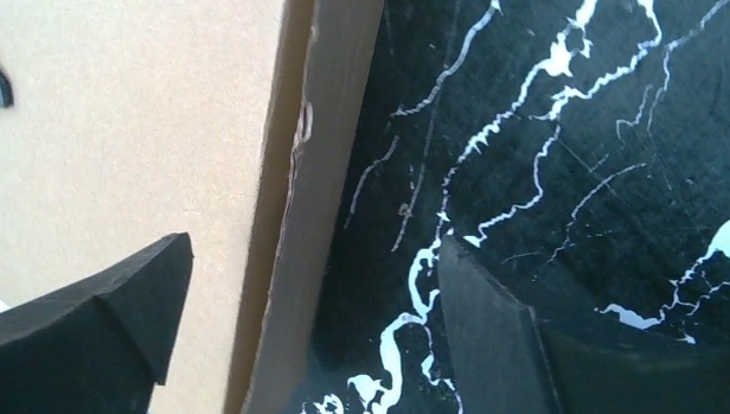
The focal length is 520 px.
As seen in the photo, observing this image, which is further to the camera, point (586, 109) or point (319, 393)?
point (319, 393)

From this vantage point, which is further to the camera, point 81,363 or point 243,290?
point 243,290

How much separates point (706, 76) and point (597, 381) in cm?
10.2

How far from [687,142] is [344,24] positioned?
103 millimetres

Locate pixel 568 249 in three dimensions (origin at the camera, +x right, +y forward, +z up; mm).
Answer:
(63, 164, -13)

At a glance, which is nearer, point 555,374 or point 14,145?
point 555,374

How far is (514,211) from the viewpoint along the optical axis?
0.174 meters

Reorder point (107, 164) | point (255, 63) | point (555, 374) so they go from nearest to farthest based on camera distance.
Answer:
point (555, 374) < point (255, 63) < point (107, 164)

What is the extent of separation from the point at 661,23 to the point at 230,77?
0.121 m

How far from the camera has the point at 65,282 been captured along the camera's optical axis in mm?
227

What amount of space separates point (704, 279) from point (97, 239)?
21.1 cm

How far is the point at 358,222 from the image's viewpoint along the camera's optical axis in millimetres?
230

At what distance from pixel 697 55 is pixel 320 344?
0.202 metres

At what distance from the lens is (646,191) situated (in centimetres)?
14.5

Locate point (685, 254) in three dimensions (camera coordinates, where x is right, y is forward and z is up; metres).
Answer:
(0.085, 0.141, -0.013)

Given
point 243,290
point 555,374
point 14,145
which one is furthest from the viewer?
point 14,145

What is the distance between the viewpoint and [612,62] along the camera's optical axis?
14.5cm

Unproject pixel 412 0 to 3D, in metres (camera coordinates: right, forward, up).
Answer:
(0.018, 0.190, 0.077)

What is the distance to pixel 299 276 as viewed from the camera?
0.638 ft

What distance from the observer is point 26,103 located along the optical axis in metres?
0.216

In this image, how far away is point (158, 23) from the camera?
16.5 centimetres

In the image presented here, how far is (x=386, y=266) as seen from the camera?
221 millimetres
